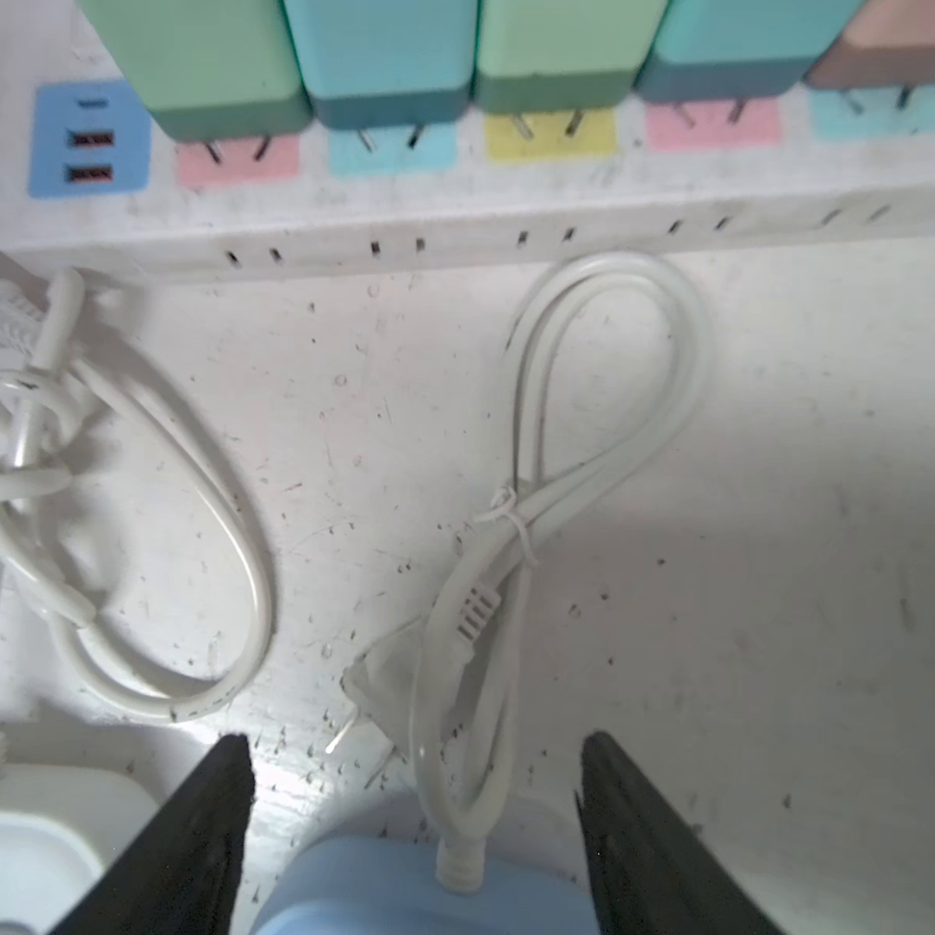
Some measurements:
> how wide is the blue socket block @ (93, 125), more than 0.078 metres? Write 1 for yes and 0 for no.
0
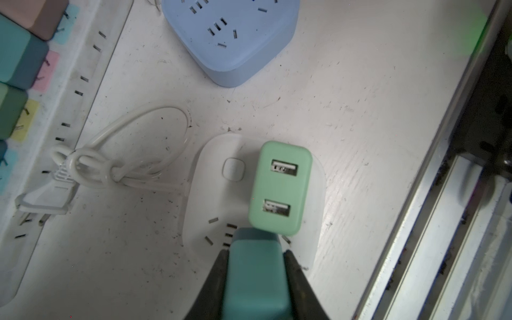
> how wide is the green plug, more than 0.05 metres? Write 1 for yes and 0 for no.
0
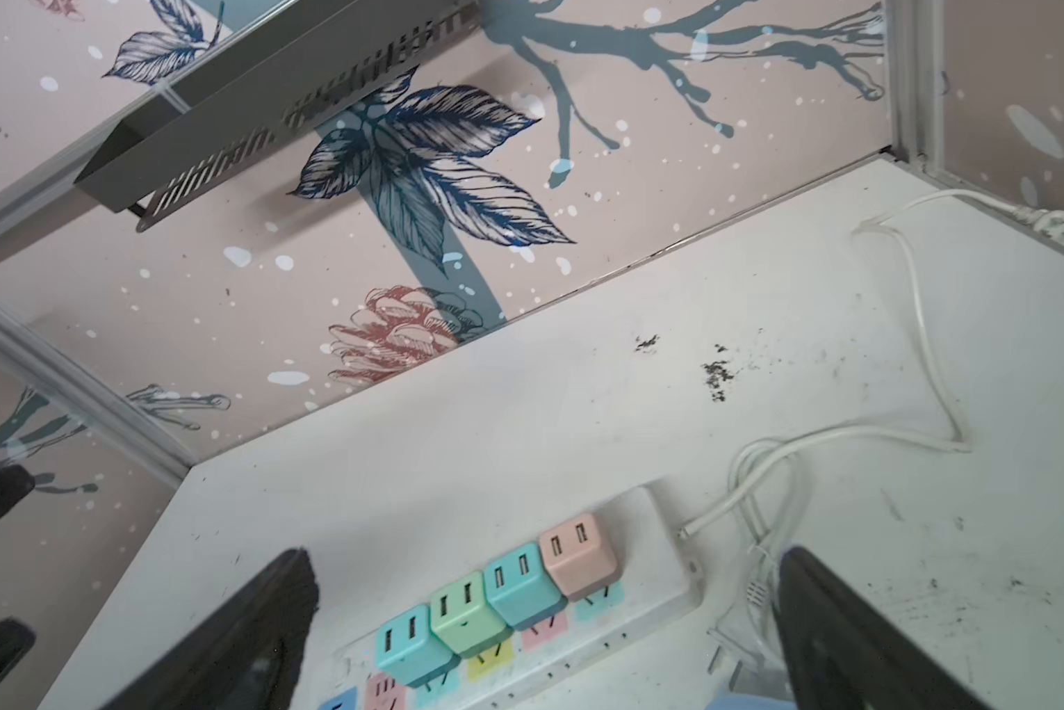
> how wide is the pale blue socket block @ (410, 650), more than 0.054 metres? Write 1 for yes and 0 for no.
0
